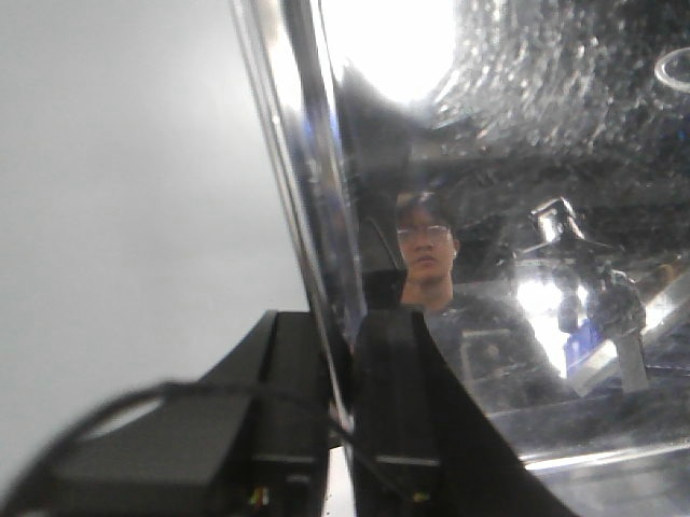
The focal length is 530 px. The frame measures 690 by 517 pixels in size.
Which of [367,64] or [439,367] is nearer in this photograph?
[439,367]

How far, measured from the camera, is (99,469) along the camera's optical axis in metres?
0.058

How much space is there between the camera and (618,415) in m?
0.193

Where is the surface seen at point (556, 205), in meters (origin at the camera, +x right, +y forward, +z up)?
(0.068, 0.161, 0.009)

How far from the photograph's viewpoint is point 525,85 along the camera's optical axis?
151mm

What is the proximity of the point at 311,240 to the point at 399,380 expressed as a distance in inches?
3.61

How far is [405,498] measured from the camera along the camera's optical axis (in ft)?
0.232

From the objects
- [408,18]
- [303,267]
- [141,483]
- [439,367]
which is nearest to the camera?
[141,483]

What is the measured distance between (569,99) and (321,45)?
0.073 m

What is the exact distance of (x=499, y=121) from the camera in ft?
0.509

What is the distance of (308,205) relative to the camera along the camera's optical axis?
175 mm

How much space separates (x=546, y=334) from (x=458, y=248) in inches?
1.77

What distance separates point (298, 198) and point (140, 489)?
0.455 feet

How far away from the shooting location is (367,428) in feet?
0.250

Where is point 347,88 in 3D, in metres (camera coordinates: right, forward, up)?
(0.005, 0.156, 0.043)

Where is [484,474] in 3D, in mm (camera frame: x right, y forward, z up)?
(19, 67, -30)

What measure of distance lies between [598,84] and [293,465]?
0.136 meters

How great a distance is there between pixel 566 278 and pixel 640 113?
53mm

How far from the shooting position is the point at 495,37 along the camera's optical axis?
0.468 feet

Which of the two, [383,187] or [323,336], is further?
[383,187]

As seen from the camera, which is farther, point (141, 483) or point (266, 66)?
point (266, 66)

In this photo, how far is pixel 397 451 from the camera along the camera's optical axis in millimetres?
71

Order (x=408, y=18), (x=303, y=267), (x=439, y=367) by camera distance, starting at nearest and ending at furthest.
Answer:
1. (x=439, y=367)
2. (x=408, y=18)
3. (x=303, y=267)
